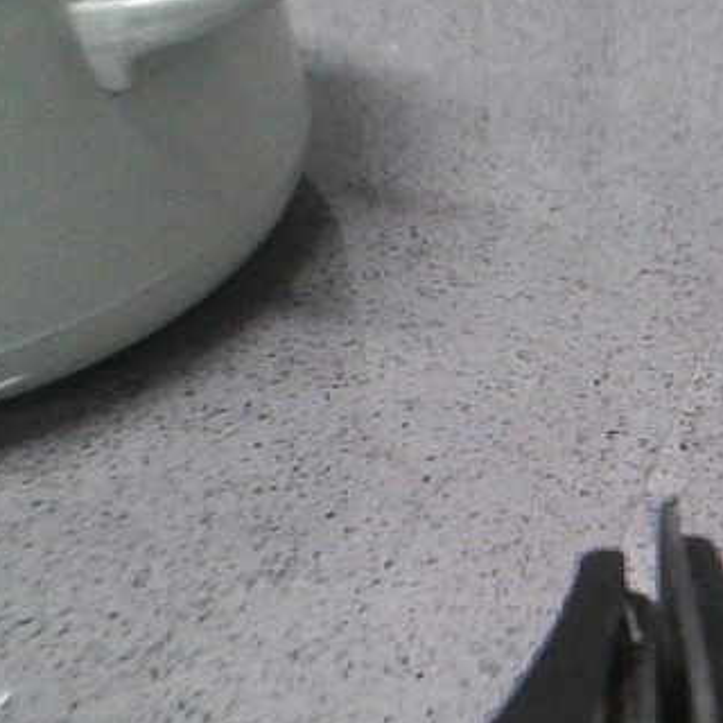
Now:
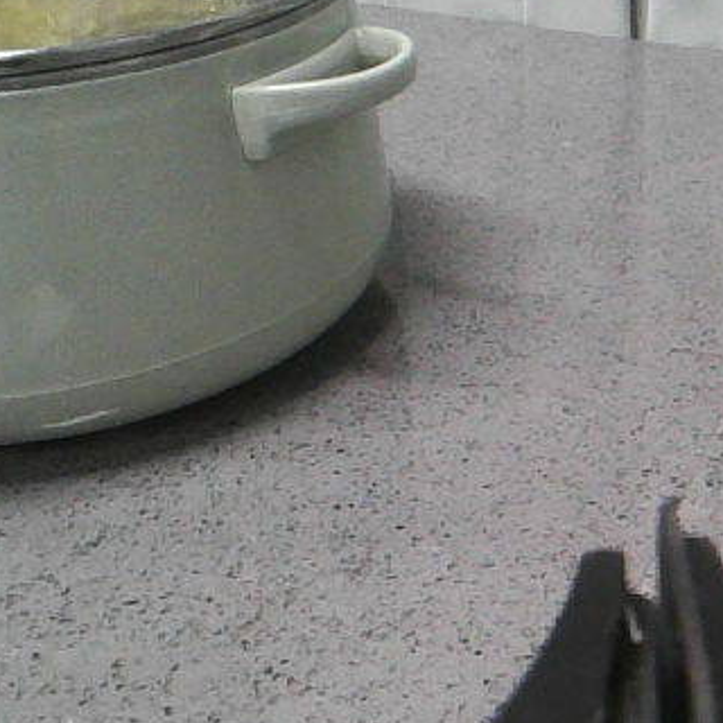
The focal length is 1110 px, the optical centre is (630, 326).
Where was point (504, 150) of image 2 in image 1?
[452, 8]
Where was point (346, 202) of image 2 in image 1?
[248, 119]
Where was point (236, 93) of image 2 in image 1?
[80, 10]
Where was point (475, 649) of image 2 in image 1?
[416, 671]
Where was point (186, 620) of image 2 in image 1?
[87, 643]
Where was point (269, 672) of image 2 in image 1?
[183, 707]
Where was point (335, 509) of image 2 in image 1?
[256, 493]
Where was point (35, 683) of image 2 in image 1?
out of view
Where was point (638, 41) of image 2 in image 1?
out of view
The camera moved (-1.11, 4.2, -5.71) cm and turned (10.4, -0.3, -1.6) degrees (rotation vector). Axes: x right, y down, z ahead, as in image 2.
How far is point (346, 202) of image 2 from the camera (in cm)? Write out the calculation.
In image 1: (248, 119)
Lens distortion: small
With the camera's turn undone = (248, 119) rotated by (-10.4, 0.3, 1.6) degrees = (264, 313)
Shift in y = 313 - 202 = 111 px
Pixels from centre = 313 - 326 = -13 px
Depth = (focal length · move down - pixels from centre · move ahead) / shift = (1110 · 4.2 - (-13) · (-5.71)) / 111 = (4662 - 74.23) / 111 = 4587.77 / 111 = 41.3 cm
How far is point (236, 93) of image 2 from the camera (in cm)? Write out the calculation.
In image 1: (80, 10)
Lens distortion: small
With the camera's turn undone = (80, 10) rotated by (-10.4, 0.3, 1.6) degrees = (112, 205)
Shift in x = 112 - 236 = -124 px
Pixels from centre = 112 - 630 = -518 px
Depth = (focal length · move right - pixels from centre · move ahead) / shift = (1110 · (-1.11) - (-518) · (-5.71)) / (-124) = (-1232.1 - 2957.78) / (-124) = -4189.88 / (-124) = 33.8 cm
